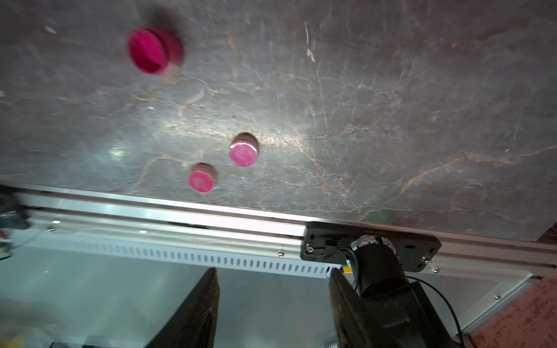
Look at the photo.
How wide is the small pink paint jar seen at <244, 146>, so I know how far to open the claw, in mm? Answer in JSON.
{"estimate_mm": 33}
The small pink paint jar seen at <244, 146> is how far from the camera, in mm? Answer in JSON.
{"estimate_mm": 217}
